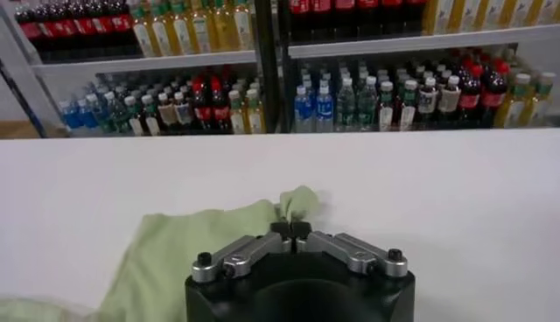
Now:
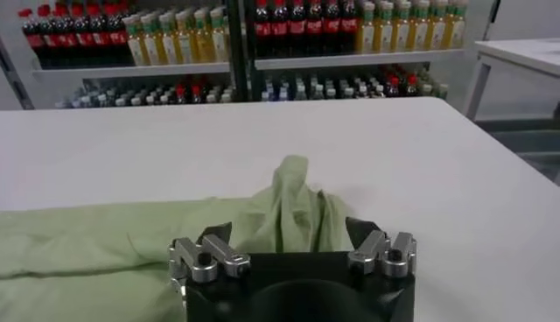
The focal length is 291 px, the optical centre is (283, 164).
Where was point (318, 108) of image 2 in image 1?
[415, 153]
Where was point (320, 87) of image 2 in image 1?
[372, 81]
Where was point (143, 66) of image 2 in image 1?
[155, 57]
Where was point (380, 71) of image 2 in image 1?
[450, 55]
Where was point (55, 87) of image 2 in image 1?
[63, 82]
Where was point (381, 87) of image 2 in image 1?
[455, 79]
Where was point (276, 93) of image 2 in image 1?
[315, 87]
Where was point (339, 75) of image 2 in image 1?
[395, 62]
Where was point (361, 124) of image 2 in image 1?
[533, 212]
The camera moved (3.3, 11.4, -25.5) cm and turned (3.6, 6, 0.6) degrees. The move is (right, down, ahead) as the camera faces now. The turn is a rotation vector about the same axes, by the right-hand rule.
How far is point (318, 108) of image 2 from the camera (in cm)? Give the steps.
In image 1: (415, 153)
Lens distortion: small
With the camera's turn undone = (415, 153) rotated by (-3.6, -6, -0.6) degrees = (380, 170)
Parallax in x = 380 - 318 = 62 px
Pixels from centre = 380 - 283 = 97 px
Depth = (focal length · move right - pixels from centre · move ahead) / parallax = (291 · 3.3 - 97 · (-25.5)) / 62 = (960.3 - (-2473.5)) / 62 = 3433.8 / 62 = 55.4 cm
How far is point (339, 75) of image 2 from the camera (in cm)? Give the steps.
In image 1: (395, 62)
Lens distortion: small
With the camera's turn undone = (395, 62) rotated by (-3.6, -6, -0.6) degrees = (359, 84)
Parallax in x = 359 - 339 = 20 px
Pixels from centre = 359 - 283 = 76 px
Depth = (focal length · move right - pixels from centre · move ahead) / parallax = (291 · 3.3 - 76 · (-25.5)) / 20 = (960.3 - (-1938)) / 20 = 2898.3 / 20 = 144.9 cm
